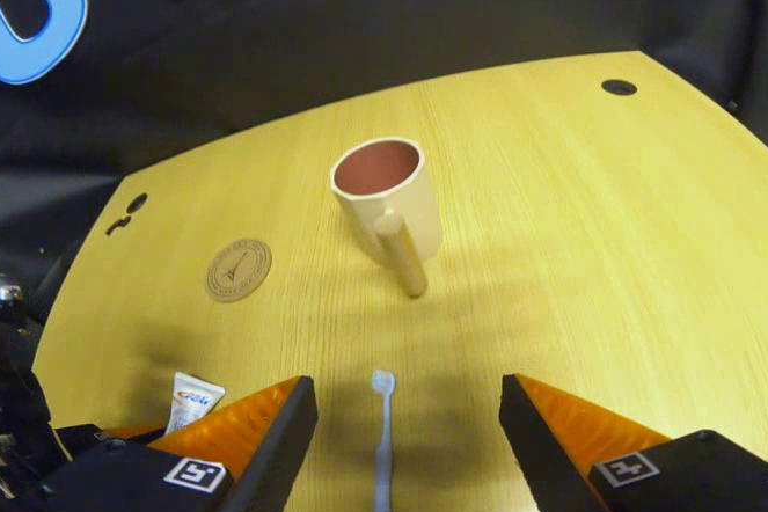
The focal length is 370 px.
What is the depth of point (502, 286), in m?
0.286
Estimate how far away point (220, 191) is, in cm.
50.6
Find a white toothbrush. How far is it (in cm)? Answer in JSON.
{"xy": [381, 381], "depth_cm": 25.6}
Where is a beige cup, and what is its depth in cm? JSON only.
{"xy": [381, 175], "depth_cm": 32.4}
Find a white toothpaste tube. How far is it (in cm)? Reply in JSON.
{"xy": [196, 395], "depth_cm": 27.6}
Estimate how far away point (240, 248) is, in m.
0.407
